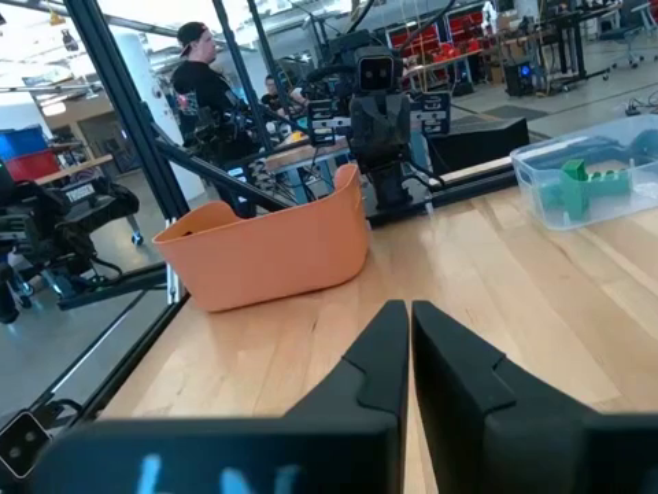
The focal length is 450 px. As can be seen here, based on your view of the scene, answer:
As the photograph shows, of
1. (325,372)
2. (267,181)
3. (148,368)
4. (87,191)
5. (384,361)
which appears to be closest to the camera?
(384,361)

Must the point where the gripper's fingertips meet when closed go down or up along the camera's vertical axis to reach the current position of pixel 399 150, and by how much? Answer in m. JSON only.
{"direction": "up", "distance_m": 0.175}

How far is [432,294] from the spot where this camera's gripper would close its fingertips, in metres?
0.377

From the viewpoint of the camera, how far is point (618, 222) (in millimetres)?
475

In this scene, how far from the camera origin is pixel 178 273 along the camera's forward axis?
57.8 cm

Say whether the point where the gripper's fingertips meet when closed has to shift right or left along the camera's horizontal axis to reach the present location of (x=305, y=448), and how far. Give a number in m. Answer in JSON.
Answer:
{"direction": "left", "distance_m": 0.023}

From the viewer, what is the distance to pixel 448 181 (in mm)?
752

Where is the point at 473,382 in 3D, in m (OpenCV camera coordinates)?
(0.021, 0.020, 0.064)

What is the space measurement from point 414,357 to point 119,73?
0.747 m

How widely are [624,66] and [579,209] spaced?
5756 millimetres

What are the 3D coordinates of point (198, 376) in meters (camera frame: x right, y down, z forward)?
(-0.136, 0.136, 0.481)

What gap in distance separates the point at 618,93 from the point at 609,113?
29.34 inches

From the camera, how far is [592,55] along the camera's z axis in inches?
202.11

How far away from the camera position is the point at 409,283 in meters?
0.513

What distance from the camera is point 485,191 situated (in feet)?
2.312

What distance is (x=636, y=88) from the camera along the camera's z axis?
12.719ft

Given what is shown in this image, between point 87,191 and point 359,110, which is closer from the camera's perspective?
point 359,110

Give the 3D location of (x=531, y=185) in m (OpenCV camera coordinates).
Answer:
(0.256, -0.077, 0.537)

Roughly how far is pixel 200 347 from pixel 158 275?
0.332 m

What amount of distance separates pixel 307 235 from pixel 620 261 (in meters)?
0.333

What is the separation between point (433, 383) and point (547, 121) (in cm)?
431.0

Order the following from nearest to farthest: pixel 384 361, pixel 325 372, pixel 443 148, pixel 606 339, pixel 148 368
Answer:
pixel 384 361
pixel 606 339
pixel 325 372
pixel 148 368
pixel 443 148

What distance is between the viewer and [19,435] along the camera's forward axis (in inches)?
16.12

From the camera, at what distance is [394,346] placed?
7.7cm

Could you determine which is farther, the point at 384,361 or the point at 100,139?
the point at 100,139

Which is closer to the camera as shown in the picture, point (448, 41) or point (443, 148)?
point (443, 148)

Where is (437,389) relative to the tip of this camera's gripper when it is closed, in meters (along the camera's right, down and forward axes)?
(-0.002, 0.007, -0.031)
